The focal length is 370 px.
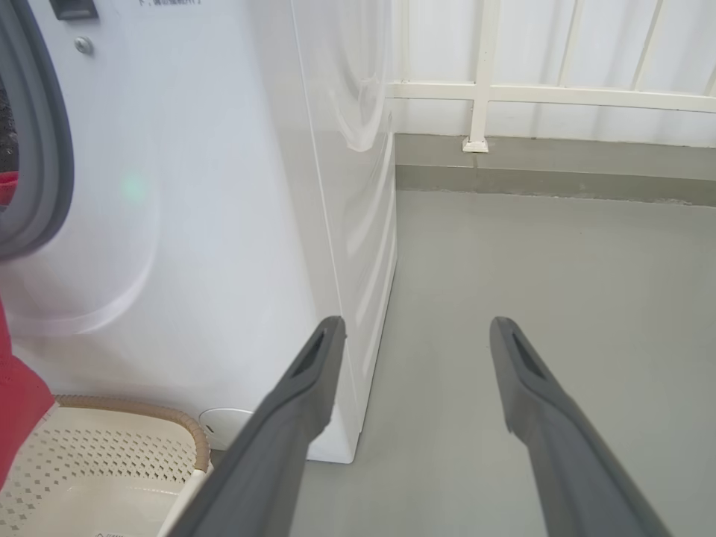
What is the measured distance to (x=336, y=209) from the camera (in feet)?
0.925

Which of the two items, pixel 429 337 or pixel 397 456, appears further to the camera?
pixel 429 337

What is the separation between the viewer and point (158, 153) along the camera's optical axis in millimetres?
198

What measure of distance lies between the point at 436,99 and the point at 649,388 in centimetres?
74.1

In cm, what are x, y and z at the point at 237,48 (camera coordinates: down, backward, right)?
(-9.2, -15.6, -5.0)

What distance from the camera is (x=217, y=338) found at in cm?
29.1

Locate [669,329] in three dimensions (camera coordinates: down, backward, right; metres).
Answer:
(0.099, -0.520, 0.498)

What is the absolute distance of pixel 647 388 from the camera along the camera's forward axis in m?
0.452

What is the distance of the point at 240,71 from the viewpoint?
0.162 m

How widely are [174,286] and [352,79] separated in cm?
20.7

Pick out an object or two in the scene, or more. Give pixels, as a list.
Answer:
- grey rubber ring (48,149)

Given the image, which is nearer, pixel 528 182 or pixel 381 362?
pixel 381 362

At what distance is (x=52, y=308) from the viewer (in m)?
0.339

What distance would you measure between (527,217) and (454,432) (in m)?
0.554

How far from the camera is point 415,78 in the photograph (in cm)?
89.2

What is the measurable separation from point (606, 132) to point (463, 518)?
3.418 ft

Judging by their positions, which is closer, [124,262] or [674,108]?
[124,262]

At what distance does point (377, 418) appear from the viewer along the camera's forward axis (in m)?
0.474
